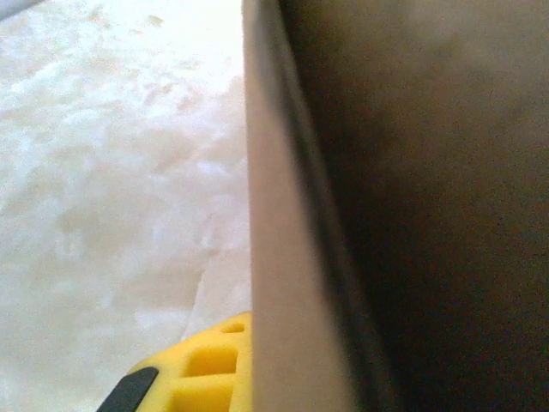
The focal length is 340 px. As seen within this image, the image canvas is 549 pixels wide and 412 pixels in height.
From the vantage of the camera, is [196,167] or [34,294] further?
[196,167]

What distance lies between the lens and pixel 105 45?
0.243 m

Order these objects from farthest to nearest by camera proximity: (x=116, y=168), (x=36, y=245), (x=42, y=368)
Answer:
(x=116, y=168) > (x=36, y=245) > (x=42, y=368)

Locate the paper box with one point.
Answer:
(429, 215)

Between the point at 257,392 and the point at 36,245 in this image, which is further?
the point at 36,245

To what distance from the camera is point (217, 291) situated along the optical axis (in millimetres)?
163

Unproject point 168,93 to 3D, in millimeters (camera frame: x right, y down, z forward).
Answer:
(-66, -76, 222)

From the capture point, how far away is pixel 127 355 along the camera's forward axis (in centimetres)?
14.8

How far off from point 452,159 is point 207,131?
0.492 feet

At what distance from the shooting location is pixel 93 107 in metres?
0.214

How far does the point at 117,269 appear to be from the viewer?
0.166 metres

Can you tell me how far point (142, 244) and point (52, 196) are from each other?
0.060 m

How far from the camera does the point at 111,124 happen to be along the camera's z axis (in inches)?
8.22

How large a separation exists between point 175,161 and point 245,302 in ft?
0.301

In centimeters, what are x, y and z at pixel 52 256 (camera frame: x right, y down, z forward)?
(-10.9, 2.4, 16.8)

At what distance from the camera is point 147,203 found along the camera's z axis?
0.184 meters

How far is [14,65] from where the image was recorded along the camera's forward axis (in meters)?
0.230

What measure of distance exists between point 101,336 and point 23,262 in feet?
0.189
